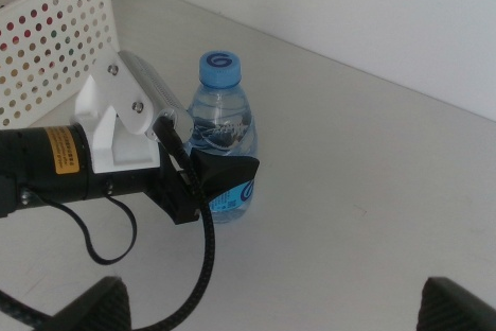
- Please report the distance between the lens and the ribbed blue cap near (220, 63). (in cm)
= 35.9
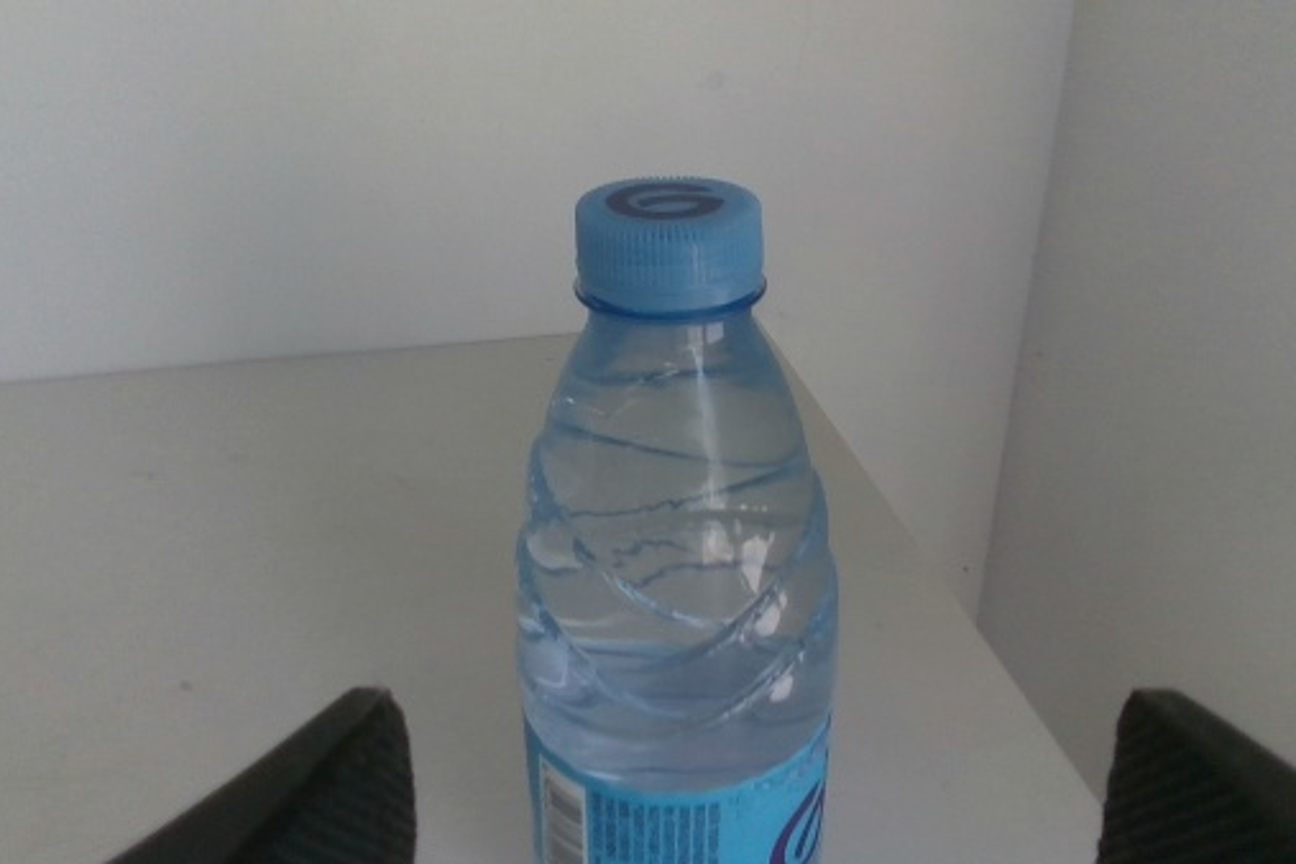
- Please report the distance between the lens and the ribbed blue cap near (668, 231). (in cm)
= 17.6
